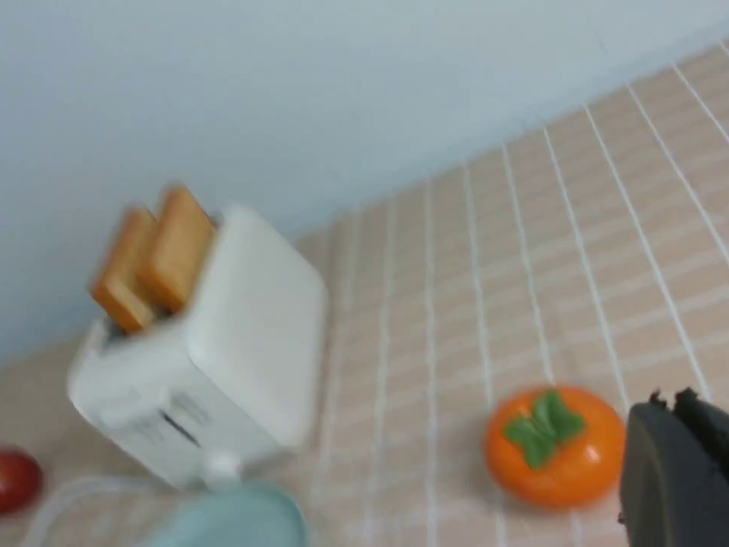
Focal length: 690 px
**what depth is the point at (408, 362) at
I need it in metres. Just the number.**
0.572

**Is the camera more than 1.7 m away from the point at (482, 25)?**
No

**If you measured straight from the point at (725, 121) to the point at (503, 498) with a ruler, what would you get (metres)? Just the number.**
0.369

